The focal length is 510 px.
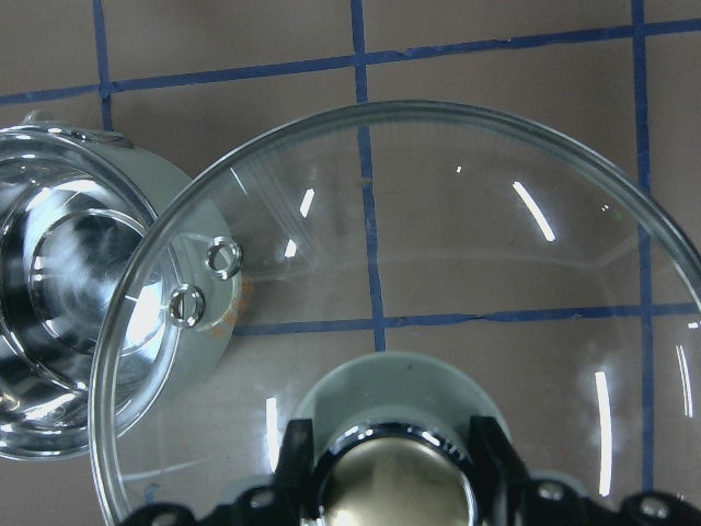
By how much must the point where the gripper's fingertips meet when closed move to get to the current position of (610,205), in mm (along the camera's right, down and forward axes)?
(86, -81, 34)

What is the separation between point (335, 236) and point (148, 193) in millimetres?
145

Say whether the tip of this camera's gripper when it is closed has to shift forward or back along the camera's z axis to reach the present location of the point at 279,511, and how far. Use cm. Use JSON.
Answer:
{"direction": "back", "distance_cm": 5.4}

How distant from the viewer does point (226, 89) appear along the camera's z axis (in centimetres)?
46.1

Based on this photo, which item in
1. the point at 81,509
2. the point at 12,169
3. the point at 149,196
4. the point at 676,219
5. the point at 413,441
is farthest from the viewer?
the point at 81,509

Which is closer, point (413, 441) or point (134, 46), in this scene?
point (413, 441)

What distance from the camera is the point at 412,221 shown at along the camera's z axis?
442 millimetres

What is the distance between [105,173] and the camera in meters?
0.348

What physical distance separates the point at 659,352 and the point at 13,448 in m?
0.526

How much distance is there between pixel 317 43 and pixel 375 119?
11.14 inches

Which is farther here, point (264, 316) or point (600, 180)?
point (264, 316)

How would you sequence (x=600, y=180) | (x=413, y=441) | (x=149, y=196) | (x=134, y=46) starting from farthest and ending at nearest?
(x=134, y=46) → (x=149, y=196) → (x=600, y=180) → (x=413, y=441)

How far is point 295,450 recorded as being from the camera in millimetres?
132

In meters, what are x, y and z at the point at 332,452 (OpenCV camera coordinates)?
(-0.007, 0.052, 0.138)

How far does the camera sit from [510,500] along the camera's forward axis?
0.115 metres

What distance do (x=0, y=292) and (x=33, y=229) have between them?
0.203ft

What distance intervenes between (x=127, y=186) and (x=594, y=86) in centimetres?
37.9

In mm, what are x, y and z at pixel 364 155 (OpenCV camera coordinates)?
(6, -86, 416)

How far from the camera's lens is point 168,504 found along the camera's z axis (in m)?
0.106

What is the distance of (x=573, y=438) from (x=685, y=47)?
0.348 metres

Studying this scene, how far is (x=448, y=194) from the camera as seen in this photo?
427 mm

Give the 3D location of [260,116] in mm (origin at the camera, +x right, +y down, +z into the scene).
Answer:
(-88, -130, 460)

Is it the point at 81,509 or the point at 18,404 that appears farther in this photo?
the point at 81,509

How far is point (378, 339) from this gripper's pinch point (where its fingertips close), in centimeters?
30.7

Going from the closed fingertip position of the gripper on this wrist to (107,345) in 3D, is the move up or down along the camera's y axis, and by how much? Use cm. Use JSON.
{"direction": "up", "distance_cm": 2.5}

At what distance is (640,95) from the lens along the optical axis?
424 mm

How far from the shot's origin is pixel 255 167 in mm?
217
